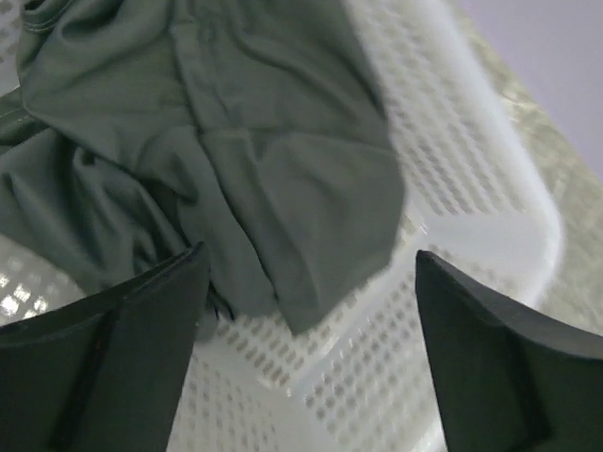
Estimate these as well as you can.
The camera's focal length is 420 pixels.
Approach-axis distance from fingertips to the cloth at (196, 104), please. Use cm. 10.5 centimeters.
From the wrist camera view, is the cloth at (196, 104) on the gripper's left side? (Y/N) Y.
